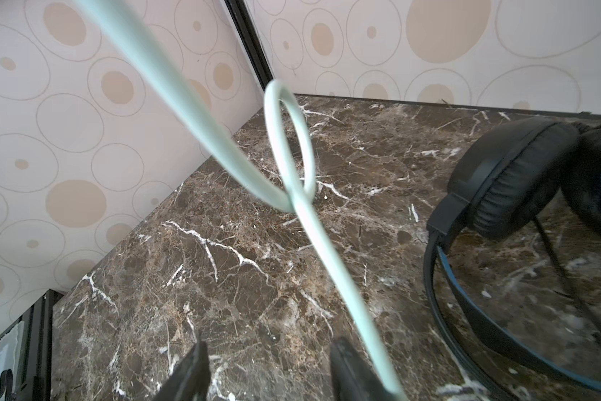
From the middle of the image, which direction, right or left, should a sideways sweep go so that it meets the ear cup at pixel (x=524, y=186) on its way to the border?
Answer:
right
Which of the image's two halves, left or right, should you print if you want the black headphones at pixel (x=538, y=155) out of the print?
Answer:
left
